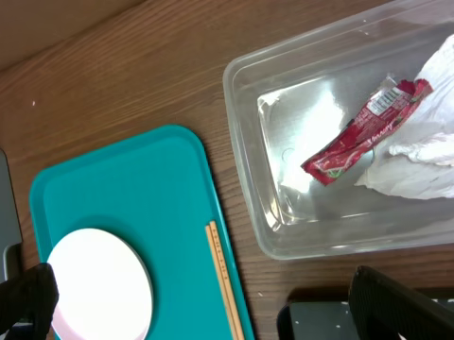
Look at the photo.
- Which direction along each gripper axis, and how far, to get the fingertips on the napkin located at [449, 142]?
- Right by 227 mm, down by 23 mm and forward by 195 mm.
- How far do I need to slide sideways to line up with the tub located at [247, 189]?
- Right by 40 mm.
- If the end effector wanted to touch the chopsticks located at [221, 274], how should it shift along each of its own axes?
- Right by 24 mm, down by 207 mm and forward by 221 mm.
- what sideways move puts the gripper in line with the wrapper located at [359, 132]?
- Right by 161 mm.
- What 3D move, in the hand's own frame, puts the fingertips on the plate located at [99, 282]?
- Left by 151 mm, down by 268 mm and forward by 266 mm.
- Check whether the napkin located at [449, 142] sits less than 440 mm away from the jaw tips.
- Yep.
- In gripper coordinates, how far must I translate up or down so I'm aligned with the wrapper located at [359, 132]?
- Down by 25 mm.
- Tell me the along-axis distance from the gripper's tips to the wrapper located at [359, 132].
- 231 mm.
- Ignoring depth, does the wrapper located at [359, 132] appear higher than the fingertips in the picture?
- Yep.
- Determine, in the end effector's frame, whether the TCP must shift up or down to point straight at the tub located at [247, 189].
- Down.
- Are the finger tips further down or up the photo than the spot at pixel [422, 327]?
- Up.
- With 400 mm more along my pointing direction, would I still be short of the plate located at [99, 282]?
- Nope.
